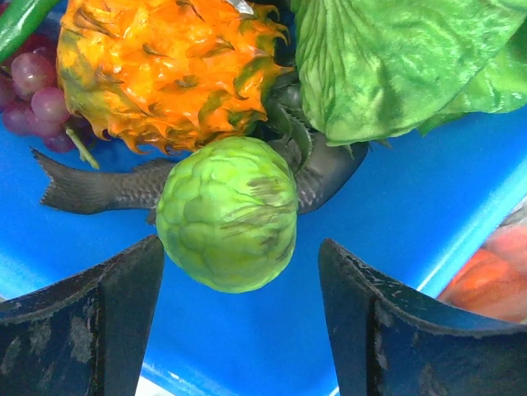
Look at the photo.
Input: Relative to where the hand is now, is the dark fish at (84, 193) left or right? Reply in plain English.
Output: From the hand's current position, the dark fish at (84, 193) is to the left.
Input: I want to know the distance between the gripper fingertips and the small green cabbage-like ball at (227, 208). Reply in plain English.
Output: From the fingertips, the distance to the small green cabbage-like ball at (227, 208) comes to 18mm.
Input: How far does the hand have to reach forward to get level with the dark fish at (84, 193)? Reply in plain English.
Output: Along where the gripper points, the separation between its tips and the dark fish at (84, 193) is 42mm.
